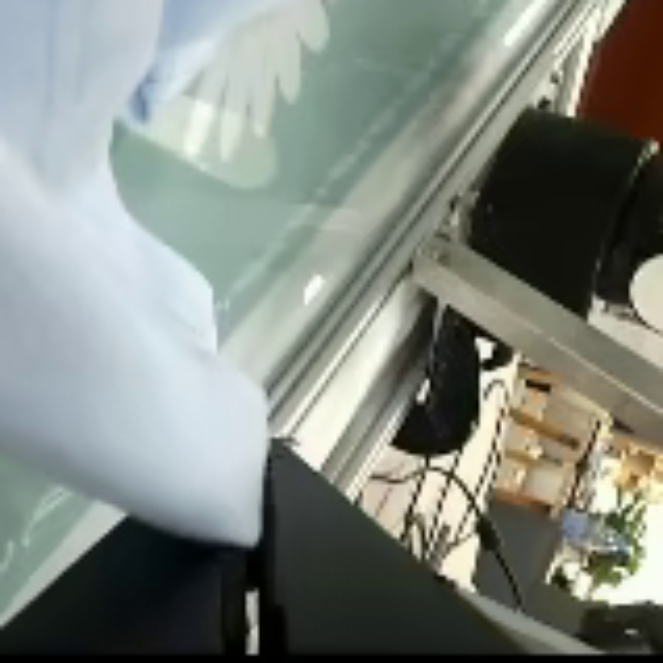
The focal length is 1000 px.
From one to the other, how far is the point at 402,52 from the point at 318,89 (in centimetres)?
7.6

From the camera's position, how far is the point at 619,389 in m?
0.44

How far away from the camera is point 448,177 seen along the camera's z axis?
50.9 cm

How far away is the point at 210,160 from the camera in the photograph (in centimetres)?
29.3

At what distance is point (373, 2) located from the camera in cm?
36.1

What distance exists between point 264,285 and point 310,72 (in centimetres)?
7.9

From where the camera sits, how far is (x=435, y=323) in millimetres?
574

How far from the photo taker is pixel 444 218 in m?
0.50

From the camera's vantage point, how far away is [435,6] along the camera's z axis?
0.42m

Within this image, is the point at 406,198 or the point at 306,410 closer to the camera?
the point at 306,410

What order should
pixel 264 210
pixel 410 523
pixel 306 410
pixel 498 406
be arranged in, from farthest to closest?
pixel 498 406 > pixel 410 523 > pixel 306 410 > pixel 264 210

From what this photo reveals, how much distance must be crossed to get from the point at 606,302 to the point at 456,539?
0.50 metres

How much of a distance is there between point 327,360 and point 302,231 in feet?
0.23

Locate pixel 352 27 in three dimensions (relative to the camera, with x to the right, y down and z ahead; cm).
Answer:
(0.7, -10.7, 35.2)

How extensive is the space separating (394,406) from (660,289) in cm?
15.3

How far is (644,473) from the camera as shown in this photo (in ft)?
11.34

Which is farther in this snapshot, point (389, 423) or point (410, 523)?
point (410, 523)

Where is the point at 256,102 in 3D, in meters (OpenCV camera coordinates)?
(-0.023, -0.071, 0.307)

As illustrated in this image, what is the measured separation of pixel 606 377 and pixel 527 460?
2.75 meters

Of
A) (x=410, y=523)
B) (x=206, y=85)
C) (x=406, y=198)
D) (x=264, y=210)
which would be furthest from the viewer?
(x=410, y=523)

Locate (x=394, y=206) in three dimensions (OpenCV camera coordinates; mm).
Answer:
(29, -59, 477)

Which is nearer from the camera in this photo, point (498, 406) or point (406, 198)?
point (406, 198)

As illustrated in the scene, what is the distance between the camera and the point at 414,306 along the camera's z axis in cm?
55.4
